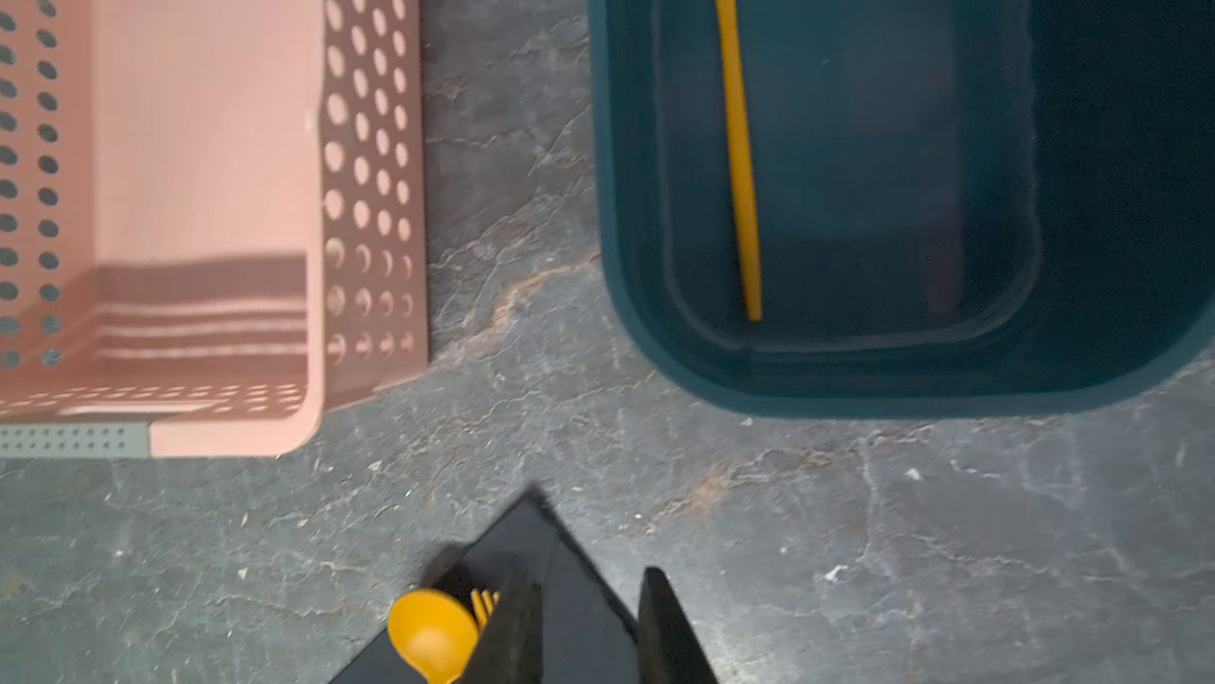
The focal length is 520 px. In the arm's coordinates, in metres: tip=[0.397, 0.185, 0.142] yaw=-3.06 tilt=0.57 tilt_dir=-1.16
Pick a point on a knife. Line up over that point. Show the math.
Knife: pixel (733, 97)
Going straight down, the gripper lands at: (646, 461)
Gap right in the image ≈ 0.038 m
Gap up in the image ≈ 0.137 m
Image right, in the arm's axes = (cos(yaw), sin(yaw)) = (cos(-3.06), sin(-3.06)) = (-0.997, -0.082)
Image up, in the arm's axes = (-sin(yaw), cos(yaw)) = (0.082, -0.997)
Move = gap right × image right + gap up × image up = 0.038 × (-0.997, -0.082) + 0.137 × (0.082, -0.997) = (-0.027, -0.140) m
Goal = tip + move = (0.397, 0.185) + (-0.027, -0.140) = (0.370, 0.045) m
Distance to move = √((-0.027)² + (-0.140)²) = 0.143 m
Lined up already (within 0.02 m)? 0.143 ≥ 0.02, so no
